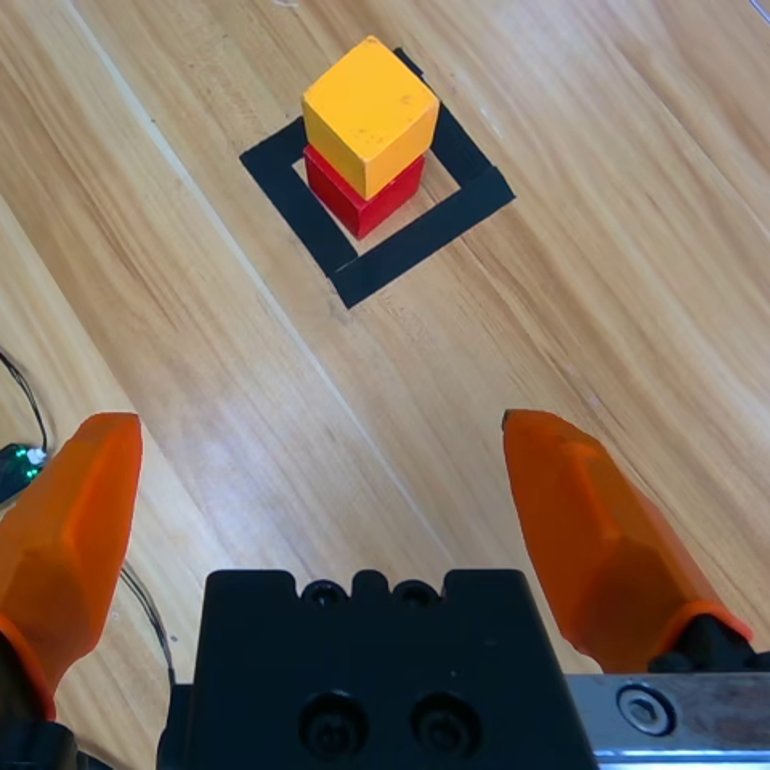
Q: Which is closer to the camera if you compare the red cube at [360, 215] and the yellow cube at [371, 113]? Reply in plain English.
A: Pretty sure it's the yellow cube.
Q: Quick check: width of the yellow cube at [371, 113]? Reply in plain English.
A: 4.8 cm wide.
Q: Compute the norm of the vector from the yellow cube at [371, 113] to the red cube at [360, 215]. Reply in plain English.
A: Roughly 5.3 cm in a straight line.
